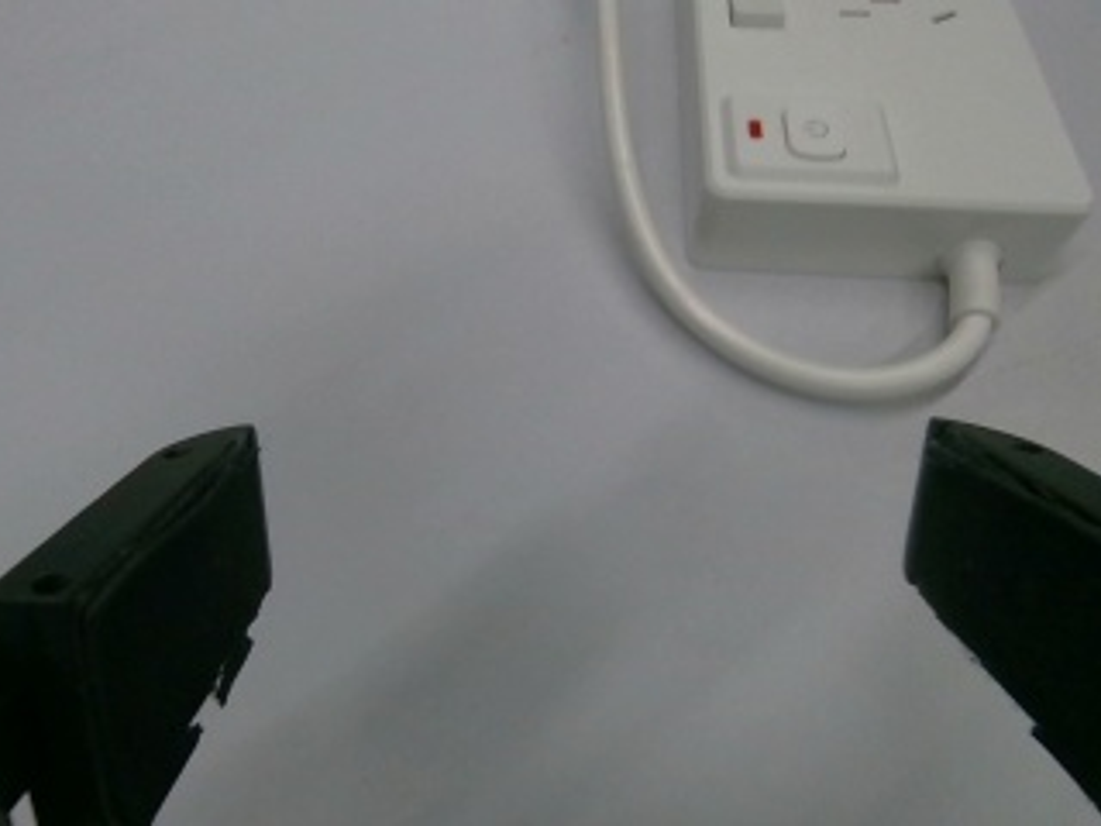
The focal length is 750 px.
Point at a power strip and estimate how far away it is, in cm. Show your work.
Position in the image: (882, 149)
Edges: (689, 139), (1068, 139)
Size in the image = 1068 - 689 = 379 px
True size ≈ 8.8 cm
Distance from the camera = focal length · true size / size in the image = 750 · 8.8 / 379 = 17.4 cm
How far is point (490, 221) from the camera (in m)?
0.20
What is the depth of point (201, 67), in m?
0.24
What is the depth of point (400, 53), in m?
0.24
